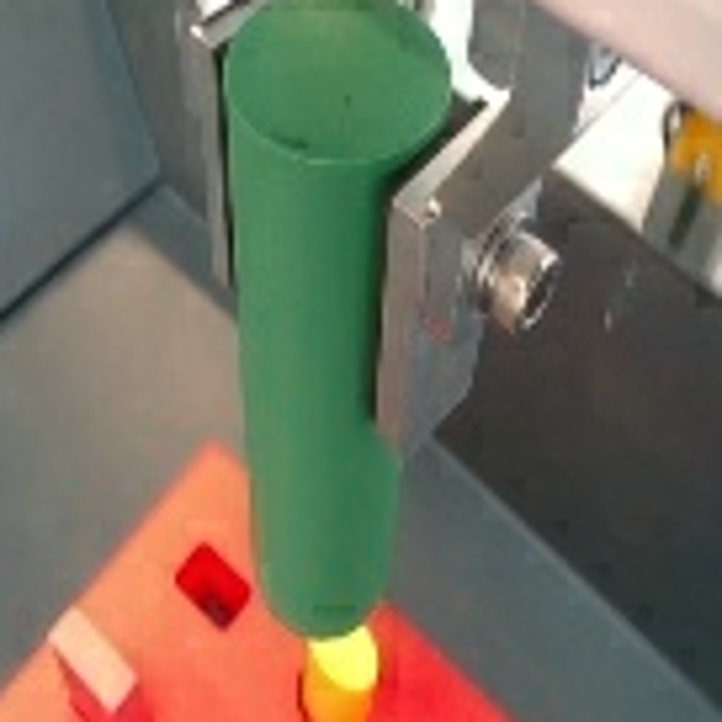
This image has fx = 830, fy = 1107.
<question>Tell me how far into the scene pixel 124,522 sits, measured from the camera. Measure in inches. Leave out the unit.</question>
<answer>18.6</answer>
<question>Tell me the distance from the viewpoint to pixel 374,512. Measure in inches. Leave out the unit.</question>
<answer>6.5</answer>
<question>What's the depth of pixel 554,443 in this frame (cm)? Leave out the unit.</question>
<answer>45.6</answer>
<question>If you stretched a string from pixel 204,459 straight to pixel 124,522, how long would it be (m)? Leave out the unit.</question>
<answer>0.071</answer>
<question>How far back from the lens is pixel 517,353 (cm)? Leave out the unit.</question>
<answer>44.8</answer>
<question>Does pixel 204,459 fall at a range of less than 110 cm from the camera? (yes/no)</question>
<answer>yes</answer>
